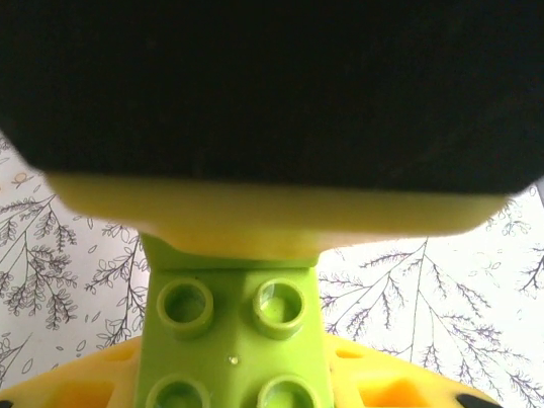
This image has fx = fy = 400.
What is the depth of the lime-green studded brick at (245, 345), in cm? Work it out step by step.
Physical span ≈ 3.0 cm
Edge pixels: (143, 345), (323, 345)
Span in the image = 323 - 143 = 180 px
Depth = focal length × physical span / span in the image = 400 × 3.0 / 180 = 6.7 cm
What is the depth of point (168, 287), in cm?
6.8
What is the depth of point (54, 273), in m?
0.197
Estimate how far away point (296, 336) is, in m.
0.065
